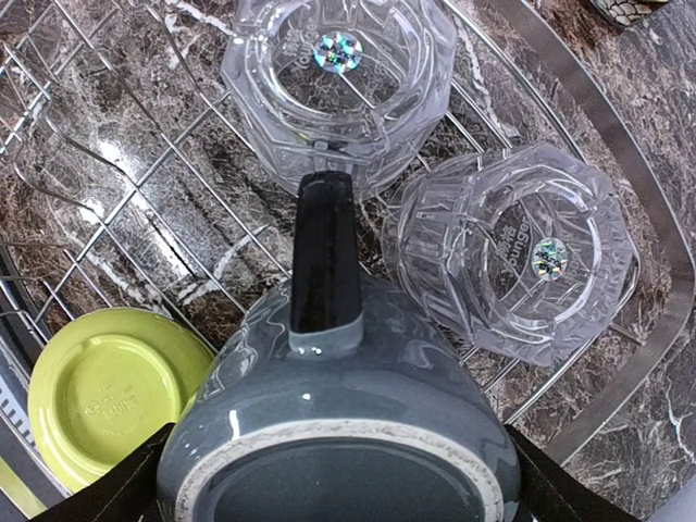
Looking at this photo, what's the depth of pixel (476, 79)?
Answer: Around 201 millimetres
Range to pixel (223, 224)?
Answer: Around 209 millimetres
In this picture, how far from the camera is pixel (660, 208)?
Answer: Around 210 millimetres
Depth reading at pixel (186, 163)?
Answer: Around 205 millimetres
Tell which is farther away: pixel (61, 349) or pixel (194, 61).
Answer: Pixel (194, 61)
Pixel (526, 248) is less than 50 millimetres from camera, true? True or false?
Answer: False
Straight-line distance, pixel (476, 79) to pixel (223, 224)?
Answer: Around 178 millimetres
